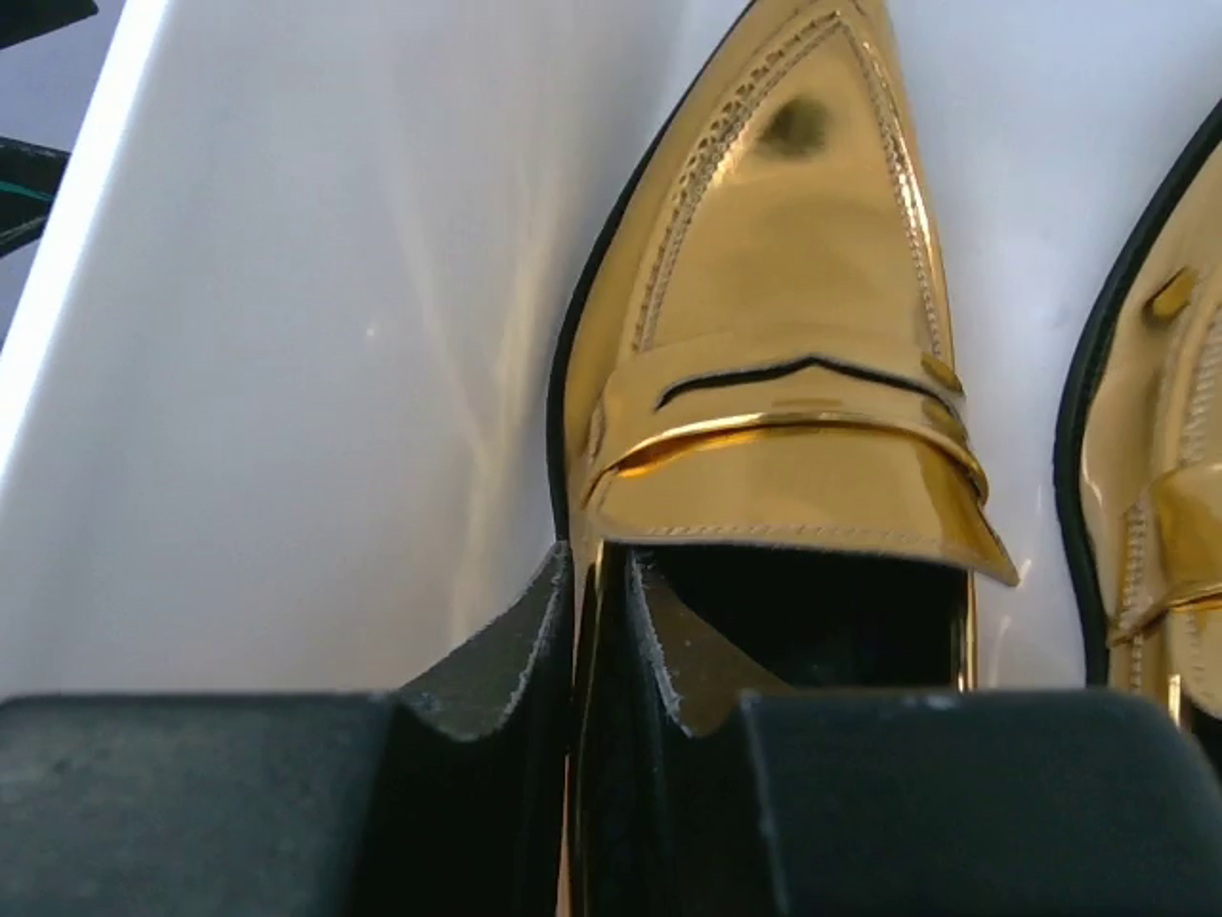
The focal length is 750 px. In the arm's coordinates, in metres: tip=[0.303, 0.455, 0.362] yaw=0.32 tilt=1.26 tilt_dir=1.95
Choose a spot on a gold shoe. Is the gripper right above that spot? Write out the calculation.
Gold shoe: at (1138, 428)
Where the gripper would land: (597, 564)
Error right in the picture ≈ 0.116 m
Error up in the picture ≈ 0.030 m
Picture right, in the arm's axes = (cos(yaw), sin(yaw)) = (cos(0.32), sin(0.32)) = (0.949, 0.315)
Picture up, in the arm's axes = (-sin(yaw), cos(yaw)) = (-0.315, 0.949)
Move = error right * picture right + error up * picture up = 0.116 * (0.949, 0.315) + 0.030 * (-0.315, 0.949) = (0.101, 0.065) m
Goal = tip + move = (0.303, 0.455) + (0.101, 0.065) = (0.404, 0.520) m
Length of the move = sqrt(0.101^2 + 0.065^2) = 0.120 m
Lined up (within 0.02 m)? 0.120 >= 0.02, so no
